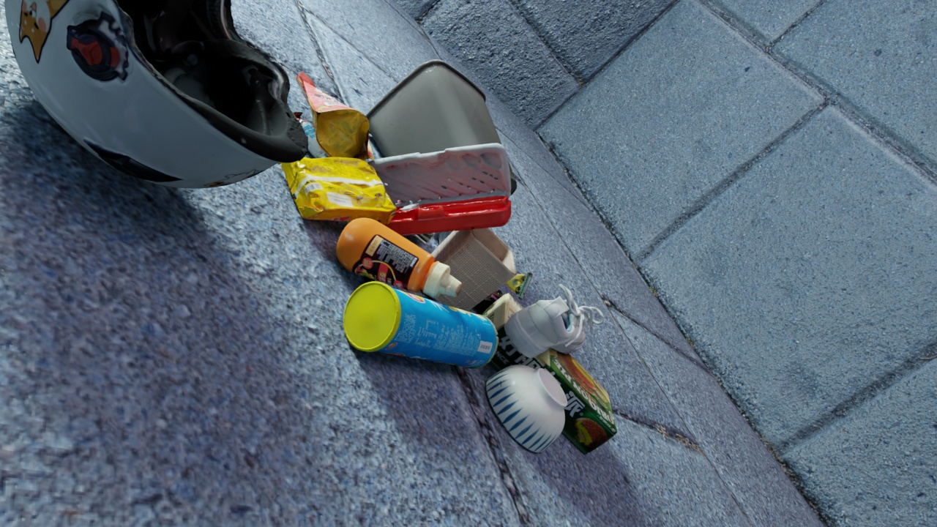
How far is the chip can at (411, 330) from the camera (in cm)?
75.9
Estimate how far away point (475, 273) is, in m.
0.898
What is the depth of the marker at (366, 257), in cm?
83.1
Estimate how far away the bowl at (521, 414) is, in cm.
87.0
